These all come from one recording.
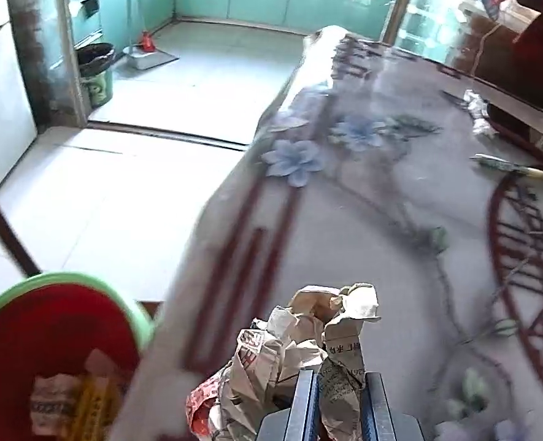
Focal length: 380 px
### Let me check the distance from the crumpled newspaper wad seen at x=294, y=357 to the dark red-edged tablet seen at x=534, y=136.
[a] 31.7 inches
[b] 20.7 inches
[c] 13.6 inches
[b]

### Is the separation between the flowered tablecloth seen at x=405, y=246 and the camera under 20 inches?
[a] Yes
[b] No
[a]

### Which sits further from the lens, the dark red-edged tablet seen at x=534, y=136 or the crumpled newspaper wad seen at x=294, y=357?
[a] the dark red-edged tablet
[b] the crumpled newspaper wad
[a]

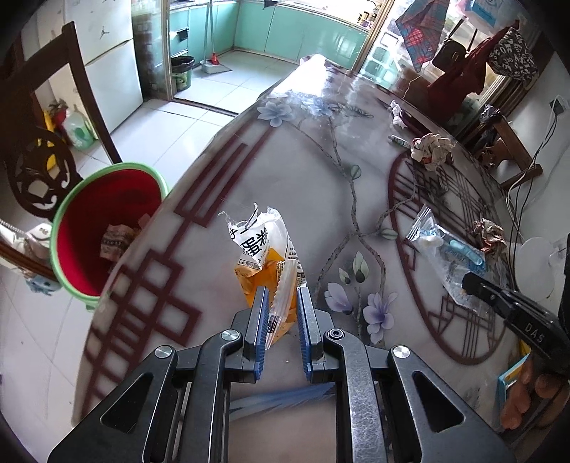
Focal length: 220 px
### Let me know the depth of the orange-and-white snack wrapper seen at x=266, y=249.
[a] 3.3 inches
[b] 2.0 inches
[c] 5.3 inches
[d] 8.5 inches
[c]

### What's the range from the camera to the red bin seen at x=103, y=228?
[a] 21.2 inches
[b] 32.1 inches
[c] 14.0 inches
[c]

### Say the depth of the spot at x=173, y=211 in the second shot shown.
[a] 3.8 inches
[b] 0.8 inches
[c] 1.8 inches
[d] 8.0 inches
[d]

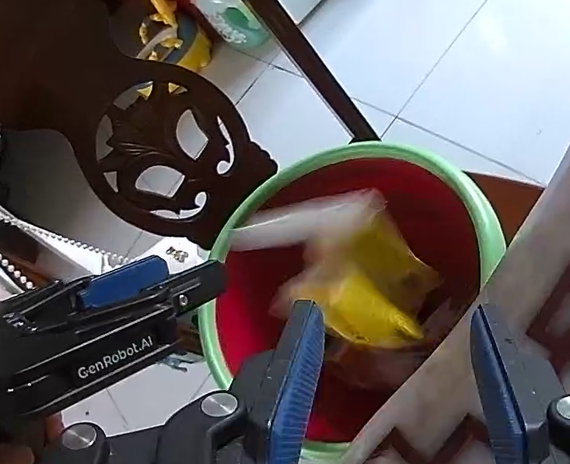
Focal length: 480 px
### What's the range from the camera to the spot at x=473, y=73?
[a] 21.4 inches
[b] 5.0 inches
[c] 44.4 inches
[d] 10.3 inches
[c]

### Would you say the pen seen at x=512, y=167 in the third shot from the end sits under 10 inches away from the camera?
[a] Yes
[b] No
[b]

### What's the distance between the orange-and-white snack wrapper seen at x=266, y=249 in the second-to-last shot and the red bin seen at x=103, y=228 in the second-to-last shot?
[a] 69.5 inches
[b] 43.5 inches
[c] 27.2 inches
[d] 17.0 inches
[d]

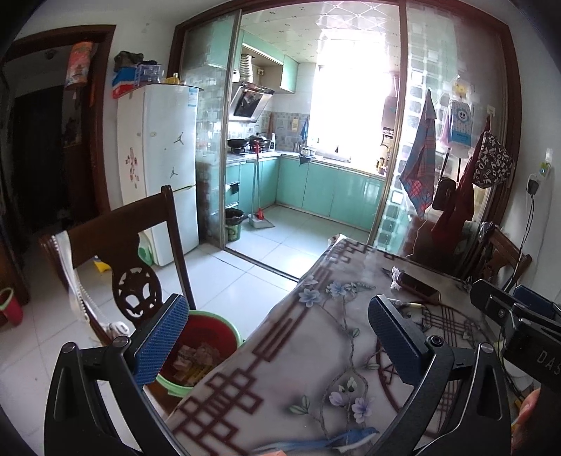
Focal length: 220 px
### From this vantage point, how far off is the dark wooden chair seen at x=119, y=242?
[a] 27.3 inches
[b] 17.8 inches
[b]

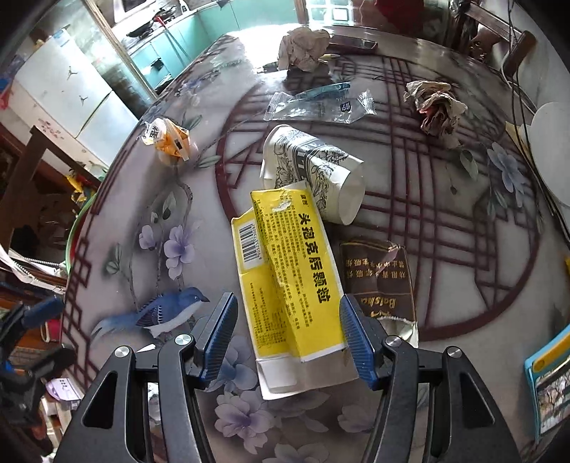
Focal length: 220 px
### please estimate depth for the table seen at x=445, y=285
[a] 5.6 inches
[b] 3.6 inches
[a]

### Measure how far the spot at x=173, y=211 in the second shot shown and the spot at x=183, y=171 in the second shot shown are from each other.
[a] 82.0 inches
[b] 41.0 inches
[b]

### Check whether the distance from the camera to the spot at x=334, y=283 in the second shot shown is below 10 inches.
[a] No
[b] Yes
[b]

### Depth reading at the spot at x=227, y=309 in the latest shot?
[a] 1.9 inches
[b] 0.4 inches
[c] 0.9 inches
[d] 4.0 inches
[d]

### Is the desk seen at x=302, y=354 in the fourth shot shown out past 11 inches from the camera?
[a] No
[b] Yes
[b]

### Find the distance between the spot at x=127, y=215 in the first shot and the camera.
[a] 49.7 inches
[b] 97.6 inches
[a]

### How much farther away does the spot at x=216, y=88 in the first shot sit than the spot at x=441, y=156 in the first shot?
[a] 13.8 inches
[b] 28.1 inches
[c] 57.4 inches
[c]

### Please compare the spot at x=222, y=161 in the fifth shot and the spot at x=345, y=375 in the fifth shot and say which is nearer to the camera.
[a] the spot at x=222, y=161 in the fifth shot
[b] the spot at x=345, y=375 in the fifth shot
[b]

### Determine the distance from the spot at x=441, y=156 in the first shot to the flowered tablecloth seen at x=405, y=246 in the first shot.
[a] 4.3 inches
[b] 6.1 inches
[b]

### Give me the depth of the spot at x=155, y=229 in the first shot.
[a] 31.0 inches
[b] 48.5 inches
[b]

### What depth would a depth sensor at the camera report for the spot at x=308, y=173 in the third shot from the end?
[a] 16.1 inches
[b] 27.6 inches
[a]

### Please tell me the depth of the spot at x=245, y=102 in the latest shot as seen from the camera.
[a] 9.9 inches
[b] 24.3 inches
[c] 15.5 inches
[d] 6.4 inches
[a]

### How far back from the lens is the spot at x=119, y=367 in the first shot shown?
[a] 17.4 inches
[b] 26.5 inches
[a]

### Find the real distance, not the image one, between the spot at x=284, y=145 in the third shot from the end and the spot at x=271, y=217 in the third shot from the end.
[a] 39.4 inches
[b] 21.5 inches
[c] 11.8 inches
[a]

